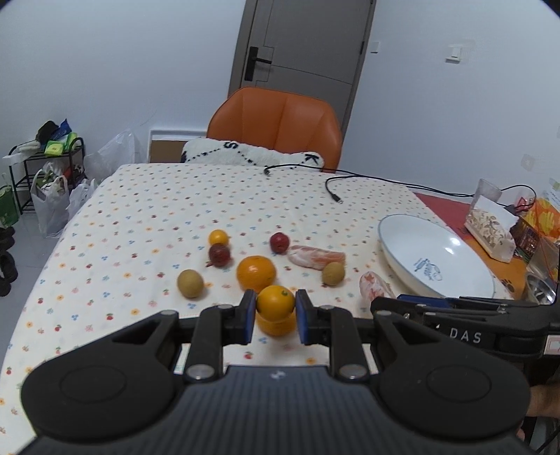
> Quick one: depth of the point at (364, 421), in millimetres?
~42 mm
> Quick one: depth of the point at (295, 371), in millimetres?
~60 mm
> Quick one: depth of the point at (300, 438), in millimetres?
~38 mm
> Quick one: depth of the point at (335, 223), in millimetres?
~407 mm
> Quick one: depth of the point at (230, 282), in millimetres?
~265 mm
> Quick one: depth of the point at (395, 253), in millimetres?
~357 mm
